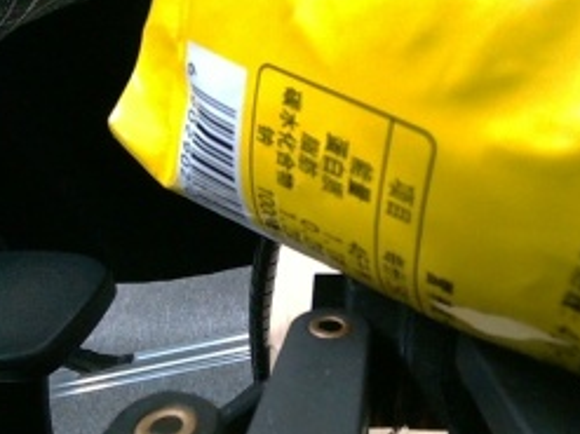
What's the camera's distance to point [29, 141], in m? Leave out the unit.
0.859
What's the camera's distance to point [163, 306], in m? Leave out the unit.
1.417
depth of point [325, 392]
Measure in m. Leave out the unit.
0.061
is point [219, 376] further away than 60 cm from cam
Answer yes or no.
yes
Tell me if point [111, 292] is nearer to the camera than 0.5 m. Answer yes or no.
yes
